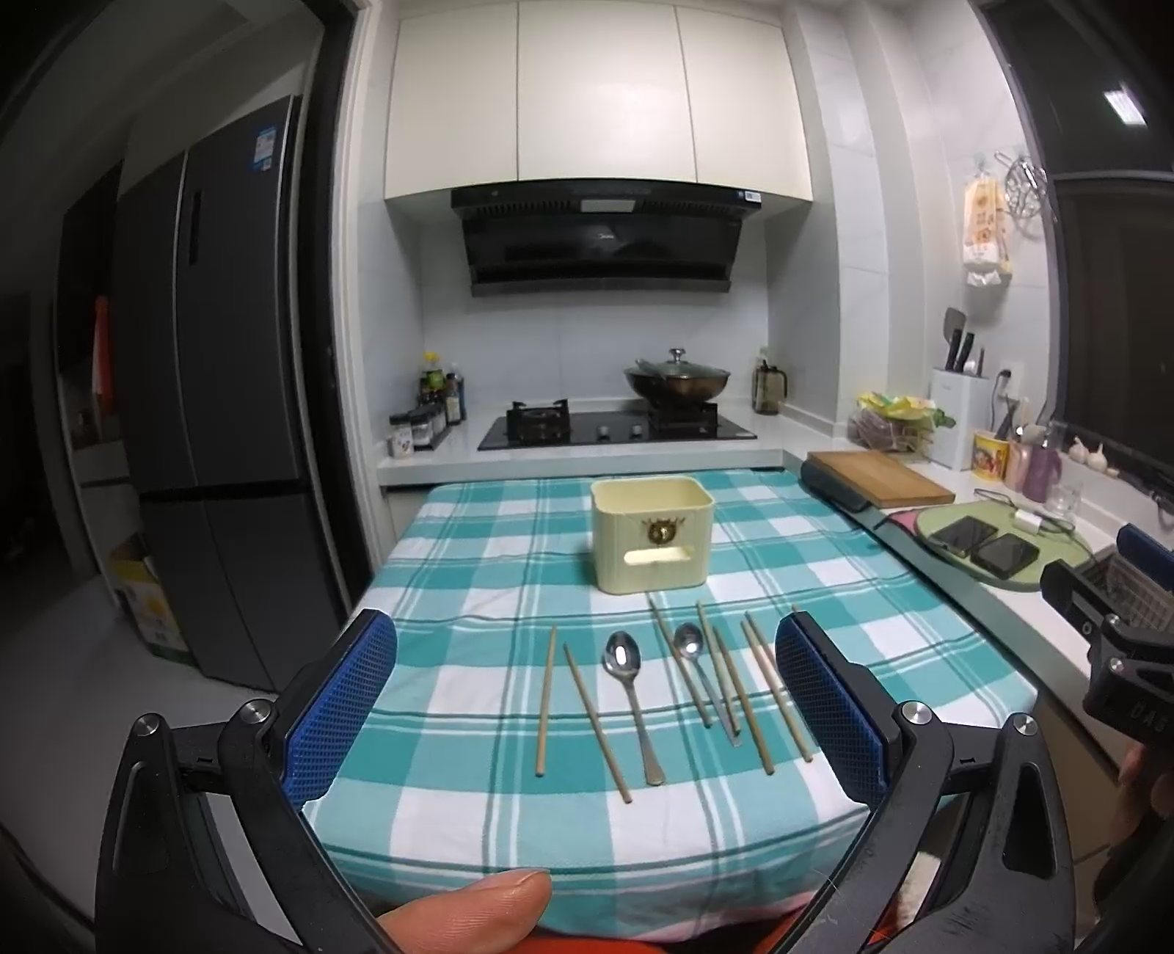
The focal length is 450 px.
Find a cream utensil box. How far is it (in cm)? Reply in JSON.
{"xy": [650, 525], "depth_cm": 58.4}
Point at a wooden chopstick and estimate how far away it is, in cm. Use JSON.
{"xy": [662, 624], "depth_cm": 54.5}
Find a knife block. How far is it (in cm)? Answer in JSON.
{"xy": [963, 395], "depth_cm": 81.5}
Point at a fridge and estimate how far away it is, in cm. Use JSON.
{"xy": [230, 551], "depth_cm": 103.4}
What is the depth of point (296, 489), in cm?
99.5
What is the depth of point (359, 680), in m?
0.09
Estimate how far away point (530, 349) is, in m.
1.54
